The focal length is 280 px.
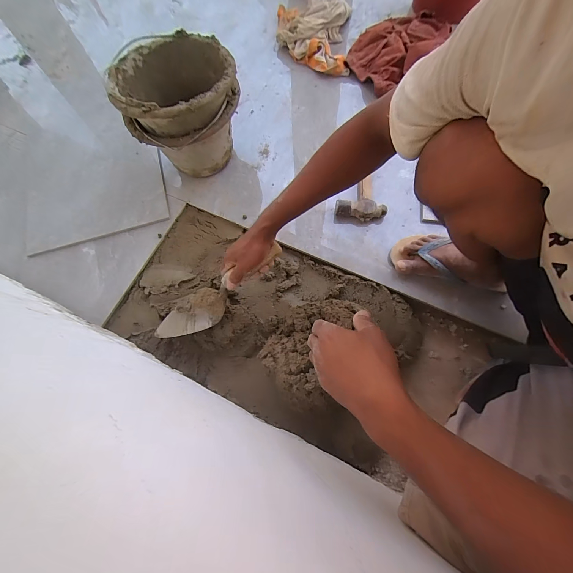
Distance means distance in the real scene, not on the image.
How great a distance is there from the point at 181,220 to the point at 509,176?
658 mm

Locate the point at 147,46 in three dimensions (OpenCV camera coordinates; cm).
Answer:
(-29.9, -51.9, 61.1)

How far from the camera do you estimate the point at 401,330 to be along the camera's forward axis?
1.966 ft

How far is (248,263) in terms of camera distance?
484 mm

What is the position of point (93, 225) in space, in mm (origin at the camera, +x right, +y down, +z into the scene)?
(-478, -150, 701)

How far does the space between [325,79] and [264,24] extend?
328mm

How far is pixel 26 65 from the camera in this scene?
0.92 meters

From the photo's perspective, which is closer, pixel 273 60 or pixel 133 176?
pixel 133 176

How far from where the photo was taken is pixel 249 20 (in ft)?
3.03

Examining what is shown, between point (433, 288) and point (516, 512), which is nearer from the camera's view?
point (516, 512)

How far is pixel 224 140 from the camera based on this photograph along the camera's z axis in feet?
2.22

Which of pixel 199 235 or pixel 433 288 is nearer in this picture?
pixel 433 288

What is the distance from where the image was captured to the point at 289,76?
0.85 m

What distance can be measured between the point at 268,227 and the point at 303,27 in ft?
2.44

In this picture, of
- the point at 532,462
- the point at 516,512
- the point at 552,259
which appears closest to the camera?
the point at 516,512

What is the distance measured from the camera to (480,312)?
0.60m

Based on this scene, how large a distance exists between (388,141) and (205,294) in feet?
1.39

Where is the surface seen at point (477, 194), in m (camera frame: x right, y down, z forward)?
(0.174, -0.084, 0.259)

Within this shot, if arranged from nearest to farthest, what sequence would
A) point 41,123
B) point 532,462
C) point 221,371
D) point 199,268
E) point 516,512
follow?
1. point 516,512
2. point 532,462
3. point 221,371
4. point 199,268
5. point 41,123

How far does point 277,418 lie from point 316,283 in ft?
0.98

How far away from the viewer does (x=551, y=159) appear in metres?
0.19

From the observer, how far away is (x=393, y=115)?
0.32 metres

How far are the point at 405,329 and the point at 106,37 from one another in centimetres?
132.7
